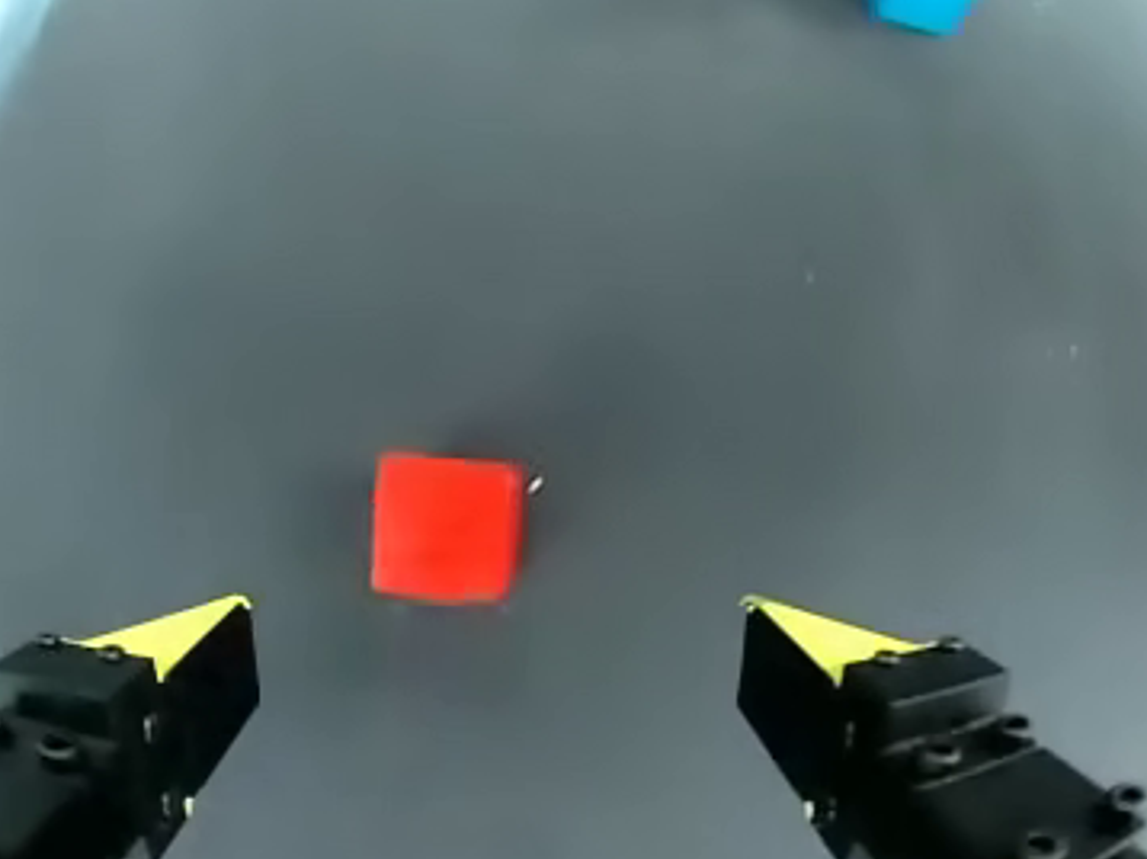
> Judging by the image, how wide do you think the red cube is?
about 3.4 cm
> What depth would a depth sensor at the camera report for the red cube?
about 14.8 cm
